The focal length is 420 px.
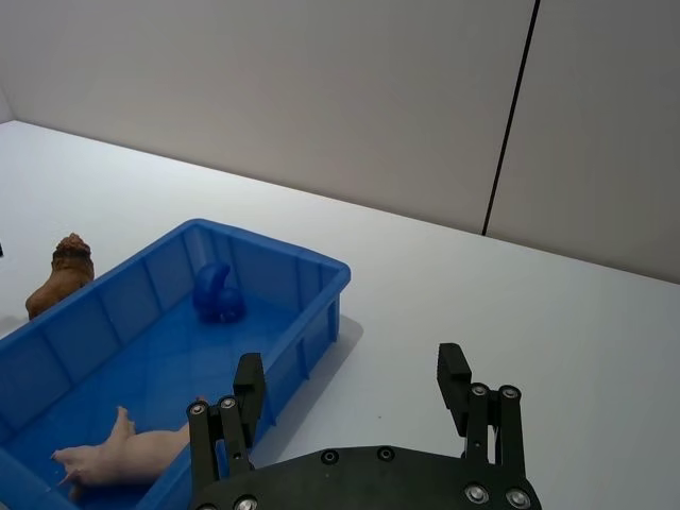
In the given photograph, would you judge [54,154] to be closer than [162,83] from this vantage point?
No

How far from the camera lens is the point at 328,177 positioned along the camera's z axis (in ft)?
1.924

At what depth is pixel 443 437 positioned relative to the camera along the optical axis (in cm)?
30.1

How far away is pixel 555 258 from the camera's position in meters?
0.475

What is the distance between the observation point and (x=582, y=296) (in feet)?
1.388

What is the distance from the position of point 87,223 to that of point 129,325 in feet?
0.839

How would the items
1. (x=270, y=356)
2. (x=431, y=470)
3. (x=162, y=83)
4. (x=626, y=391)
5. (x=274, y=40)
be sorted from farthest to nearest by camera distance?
(x=162, y=83) → (x=274, y=40) → (x=626, y=391) → (x=270, y=356) → (x=431, y=470)

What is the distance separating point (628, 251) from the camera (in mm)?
451

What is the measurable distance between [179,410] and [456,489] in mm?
269

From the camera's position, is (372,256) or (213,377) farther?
(372,256)

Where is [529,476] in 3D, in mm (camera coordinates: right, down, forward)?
(128, 148, 277)

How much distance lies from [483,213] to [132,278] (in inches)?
15.36

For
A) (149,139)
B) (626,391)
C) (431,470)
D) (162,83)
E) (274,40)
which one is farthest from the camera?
(149,139)

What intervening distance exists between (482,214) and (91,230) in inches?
19.38

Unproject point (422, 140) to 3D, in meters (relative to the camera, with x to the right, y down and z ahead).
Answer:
(0.100, -0.136, 0.496)

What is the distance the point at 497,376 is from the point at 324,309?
157mm

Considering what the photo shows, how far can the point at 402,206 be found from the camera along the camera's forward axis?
55.7cm

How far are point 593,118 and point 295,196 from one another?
1.202ft

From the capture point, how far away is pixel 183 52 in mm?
583

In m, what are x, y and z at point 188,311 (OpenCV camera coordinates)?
(-0.144, 0.054, 0.400)

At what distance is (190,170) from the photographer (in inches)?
25.97

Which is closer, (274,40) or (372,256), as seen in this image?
(372,256)

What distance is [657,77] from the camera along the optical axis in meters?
0.364
